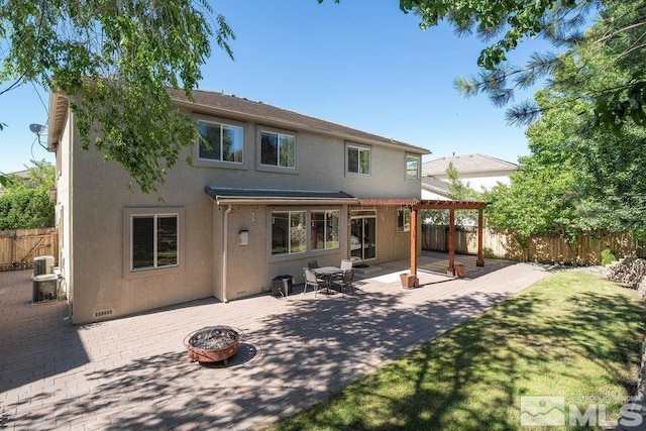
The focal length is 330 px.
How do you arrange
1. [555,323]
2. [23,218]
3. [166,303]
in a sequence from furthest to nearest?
[23,218] > [166,303] > [555,323]

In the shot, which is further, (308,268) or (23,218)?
(23,218)

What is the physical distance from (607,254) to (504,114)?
46.3 feet

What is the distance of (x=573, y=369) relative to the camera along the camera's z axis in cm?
611

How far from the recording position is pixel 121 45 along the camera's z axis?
18.4 ft

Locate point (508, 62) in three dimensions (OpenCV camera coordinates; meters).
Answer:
(3.32, -2.75, 5.86)

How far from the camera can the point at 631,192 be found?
9680mm

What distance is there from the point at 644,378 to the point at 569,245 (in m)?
14.6

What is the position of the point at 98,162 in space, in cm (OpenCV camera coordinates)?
(-619, -147, 901)

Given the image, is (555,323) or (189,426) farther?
(555,323)

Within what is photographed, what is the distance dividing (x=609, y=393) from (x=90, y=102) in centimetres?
1127

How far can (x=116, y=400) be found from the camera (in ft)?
17.6

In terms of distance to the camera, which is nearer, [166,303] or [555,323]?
[555,323]

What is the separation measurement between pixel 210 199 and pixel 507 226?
1556cm

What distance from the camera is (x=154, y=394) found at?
553 cm

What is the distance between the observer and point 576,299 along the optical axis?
1077 cm

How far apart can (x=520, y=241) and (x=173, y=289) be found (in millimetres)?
17772

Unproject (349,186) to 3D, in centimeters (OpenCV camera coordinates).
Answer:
(132, -145, 1616)

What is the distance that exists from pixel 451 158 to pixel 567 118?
100ft

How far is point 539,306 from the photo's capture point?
1016 cm

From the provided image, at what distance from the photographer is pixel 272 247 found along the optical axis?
1197cm

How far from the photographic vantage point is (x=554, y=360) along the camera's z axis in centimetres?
646

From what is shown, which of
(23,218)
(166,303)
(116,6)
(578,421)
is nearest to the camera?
(578,421)
